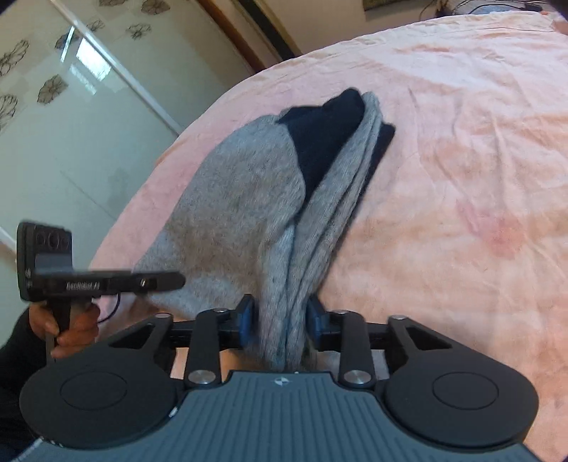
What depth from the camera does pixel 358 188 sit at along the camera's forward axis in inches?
6.42

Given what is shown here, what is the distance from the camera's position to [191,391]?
0.052 m

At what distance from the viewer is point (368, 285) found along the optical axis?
0.482 ft

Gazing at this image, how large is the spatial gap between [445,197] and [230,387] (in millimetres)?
163

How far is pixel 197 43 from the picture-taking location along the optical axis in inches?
41.79

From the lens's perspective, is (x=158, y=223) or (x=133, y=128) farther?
(x=133, y=128)

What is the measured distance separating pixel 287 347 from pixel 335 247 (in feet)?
0.217

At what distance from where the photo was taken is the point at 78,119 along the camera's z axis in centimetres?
65.1

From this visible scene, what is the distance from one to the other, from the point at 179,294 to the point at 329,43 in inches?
56.82

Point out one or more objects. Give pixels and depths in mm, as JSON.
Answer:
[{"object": "sheet", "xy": [462, 178], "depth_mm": 146}]

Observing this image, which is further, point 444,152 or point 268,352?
point 444,152

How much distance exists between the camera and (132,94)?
31.67 inches

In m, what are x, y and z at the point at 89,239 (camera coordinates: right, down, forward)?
(-0.644, 0.006, 0.717)

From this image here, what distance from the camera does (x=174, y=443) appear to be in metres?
0.035

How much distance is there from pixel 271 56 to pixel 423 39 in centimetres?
128.0

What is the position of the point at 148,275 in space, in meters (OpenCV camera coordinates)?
(-0.108, 0.030, 0.194)

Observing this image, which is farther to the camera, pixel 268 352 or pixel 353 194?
pixel 353 194

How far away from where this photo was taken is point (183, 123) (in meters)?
1.022
